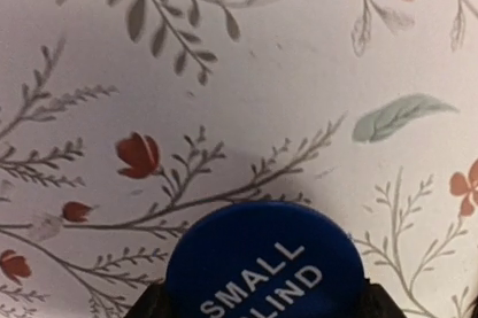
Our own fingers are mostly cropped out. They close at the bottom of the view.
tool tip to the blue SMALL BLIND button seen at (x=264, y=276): 1.7 centimeters
